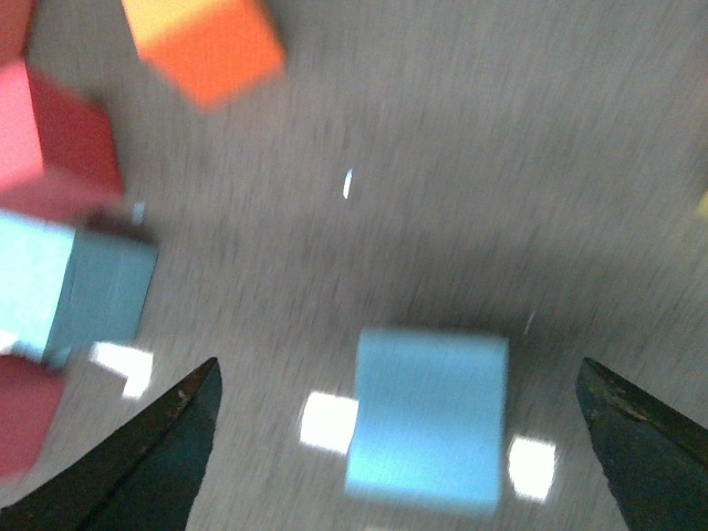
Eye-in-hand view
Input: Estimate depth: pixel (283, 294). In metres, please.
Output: about 0.240 metres
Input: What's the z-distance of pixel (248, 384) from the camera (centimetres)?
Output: about 23.8 centimetres
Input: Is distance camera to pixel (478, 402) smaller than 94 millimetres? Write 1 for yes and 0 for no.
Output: 0
